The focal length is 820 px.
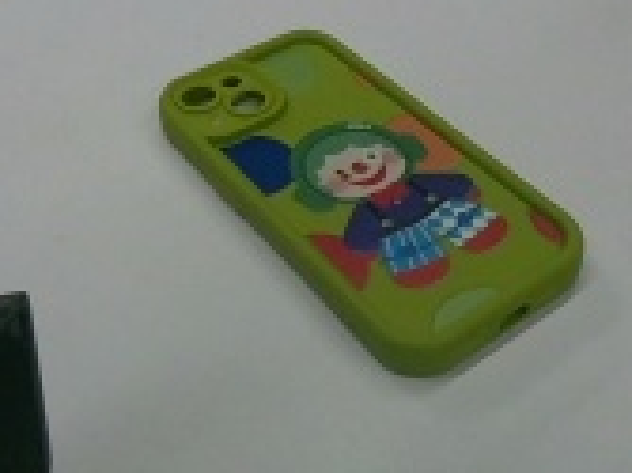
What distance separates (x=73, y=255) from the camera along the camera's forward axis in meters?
0.265

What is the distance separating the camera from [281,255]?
0.850 feet

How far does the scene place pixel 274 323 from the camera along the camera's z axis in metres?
0.242

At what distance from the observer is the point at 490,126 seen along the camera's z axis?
30.1cm

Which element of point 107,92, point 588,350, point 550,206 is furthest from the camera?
point 107,92

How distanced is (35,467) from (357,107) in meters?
0.225

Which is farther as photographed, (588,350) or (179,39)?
(179,39)

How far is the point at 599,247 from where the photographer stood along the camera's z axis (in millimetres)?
257

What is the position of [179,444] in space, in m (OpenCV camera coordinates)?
(-0.035, 0.054, 0.216)

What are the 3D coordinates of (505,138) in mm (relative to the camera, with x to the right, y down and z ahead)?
(69, -36, 296)

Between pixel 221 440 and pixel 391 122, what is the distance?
0.423ft

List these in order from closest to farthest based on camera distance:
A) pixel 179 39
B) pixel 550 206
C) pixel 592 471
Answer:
pixel 592 471 → pixel 550 206 → pixel 179 39

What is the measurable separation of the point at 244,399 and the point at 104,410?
38mm

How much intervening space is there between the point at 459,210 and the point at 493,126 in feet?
0.192

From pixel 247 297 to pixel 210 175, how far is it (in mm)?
52

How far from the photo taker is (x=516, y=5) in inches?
14.13

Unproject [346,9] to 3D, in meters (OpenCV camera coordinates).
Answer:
(0.014, -0.098, 0.360)

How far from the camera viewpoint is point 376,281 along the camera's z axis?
0.239m

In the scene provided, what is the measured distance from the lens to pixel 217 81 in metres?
0.308

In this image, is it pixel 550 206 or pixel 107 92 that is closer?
pixel 550 206

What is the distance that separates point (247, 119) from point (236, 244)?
50mm

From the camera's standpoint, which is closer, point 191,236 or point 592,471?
point 592,471

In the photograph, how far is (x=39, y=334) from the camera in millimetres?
243
